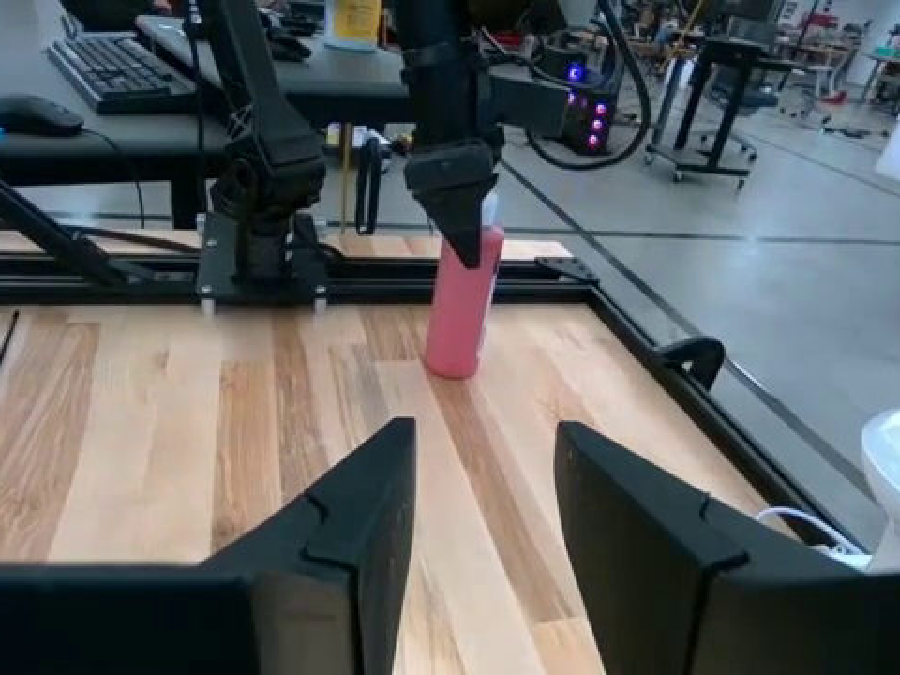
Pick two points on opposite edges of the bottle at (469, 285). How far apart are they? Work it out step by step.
True span ≈ 4.7 cm
Edge pixels: (437, 279), (492, 290)
Span in the image = sqrt((492 - 437)^2 + (290 - 279)^2) = 56 px
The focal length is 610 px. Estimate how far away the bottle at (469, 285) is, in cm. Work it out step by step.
Distance = focal length * true span / span in the image = 610 * 4.7 / 56 = 51.2 cm
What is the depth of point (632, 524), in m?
0.074
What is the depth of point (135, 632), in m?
0.035
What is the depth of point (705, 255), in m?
3.436
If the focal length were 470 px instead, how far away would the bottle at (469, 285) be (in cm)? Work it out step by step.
Distance = focal length * true span / span in the image = 470 * 4.7 / 56 = 39.4 cm
